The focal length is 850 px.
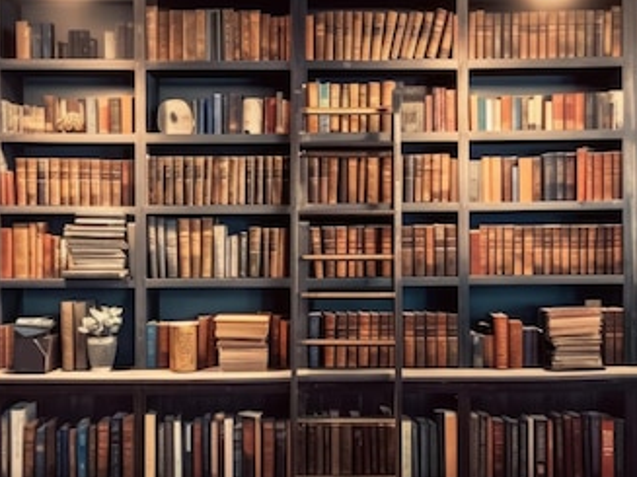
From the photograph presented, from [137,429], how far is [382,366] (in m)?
1.22

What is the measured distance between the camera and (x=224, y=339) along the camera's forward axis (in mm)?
4142

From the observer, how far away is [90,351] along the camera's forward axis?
414 centimetres

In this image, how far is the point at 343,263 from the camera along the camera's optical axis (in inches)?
166

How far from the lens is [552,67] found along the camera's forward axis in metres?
4.25

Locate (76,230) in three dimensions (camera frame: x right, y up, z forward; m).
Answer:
(-1.18, 0.04, 4.14)

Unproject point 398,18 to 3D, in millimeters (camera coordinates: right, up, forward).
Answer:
(395, 1094, 4240)

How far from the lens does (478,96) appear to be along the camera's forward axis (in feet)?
14.3

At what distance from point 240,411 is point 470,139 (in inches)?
72.6

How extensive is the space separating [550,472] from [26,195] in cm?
290

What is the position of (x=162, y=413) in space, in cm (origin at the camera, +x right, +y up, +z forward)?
(-83, -93, 453)

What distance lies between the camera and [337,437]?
13.5ft

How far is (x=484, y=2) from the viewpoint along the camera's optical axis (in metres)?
4.52

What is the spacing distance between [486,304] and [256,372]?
1.38 m

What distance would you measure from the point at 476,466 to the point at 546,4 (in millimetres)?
2400

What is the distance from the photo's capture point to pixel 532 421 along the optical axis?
164 inches

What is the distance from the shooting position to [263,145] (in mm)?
4467

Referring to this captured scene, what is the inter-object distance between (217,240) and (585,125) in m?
1.93
